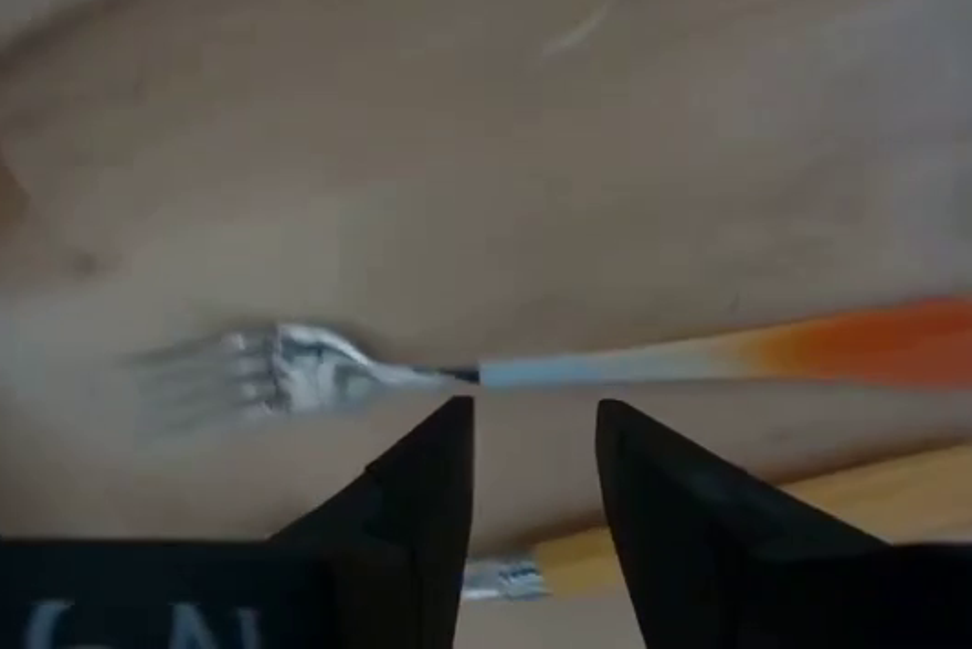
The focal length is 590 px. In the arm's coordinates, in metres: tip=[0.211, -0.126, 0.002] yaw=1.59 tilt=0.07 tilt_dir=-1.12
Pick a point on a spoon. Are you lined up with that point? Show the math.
Spoon: at (850, 494)
Spot straight below the gripper: (541, 375)
Gap right in the image ≈ 0.069 m
Gap up in the image ≈ -0.025 m
Image right, in the arm's axes = (cos(yaw), sin(yaw)) = (cos(1.59), sin(1.59)) = (-0.019, 1.000)
Image up, in the arm's axes = (-sin(yaw), cos(yaw)) = (-1.000, -0.019)
Move = gap right * image right + gap up * image up = 0.069 * (-0.019, 1.000) + (-0.025) * (-1.000, -0.019) = (0.024, 0.069) m
Goal = tip + move = (0.211, -0.126) + (0.024, 0.069) = (0.235, -0.057) m
Length of the move = sqrt(0.024^2 + 0.069^2) = 0.073 m
Lined up (within 0.02 m)? 0.073 >= 0.02, so no
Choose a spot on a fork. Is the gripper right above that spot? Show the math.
Fork: at (631, 359)
Spot straight below the gripper: (541, 375)
Gap right in the image ≈ 0.019 m
Gap up in the image ≈ 0.005 m
Image right, in the arm's axes = (cos(yaw), sin(yaw)) = (cos(1.59), sin(1.59)) = (-0.019, 1.000)
Image up, in the arm's axes = (-sin(yaw), cos(yaw)) = (-1.000, -0.019)
Move = gap right * image right + gap up * image up = 0.019 * (-0.019, 1.000) + 0.005 * (-1.000, -0.019) = (-0.005, 0.019) m
Goal = tip + move = (0.211, -0.126) + (-0.005, 0.019) = (0.206, -0.107) m
Length of the move = sqrt((-0.005)^2 + 0.019^2) = 0.01965 m
Lined up (within 0.02 m)? 0.01965 < 0.02, so yes
